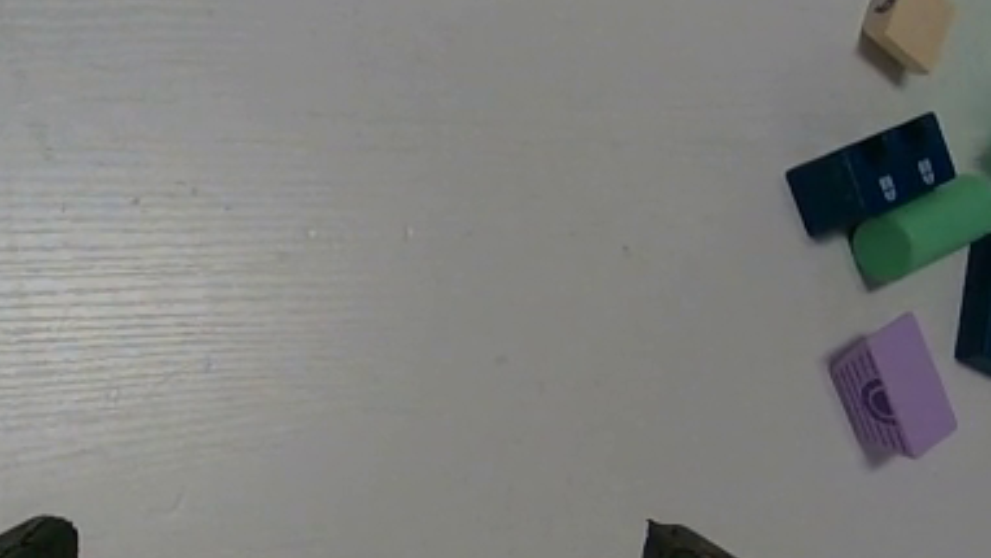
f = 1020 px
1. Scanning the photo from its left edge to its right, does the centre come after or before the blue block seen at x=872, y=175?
before
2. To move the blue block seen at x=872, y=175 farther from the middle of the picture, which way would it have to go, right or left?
right
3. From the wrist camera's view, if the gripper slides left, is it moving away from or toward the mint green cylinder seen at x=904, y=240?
away from
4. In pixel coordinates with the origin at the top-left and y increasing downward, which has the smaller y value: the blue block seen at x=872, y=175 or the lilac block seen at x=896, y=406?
the blue block
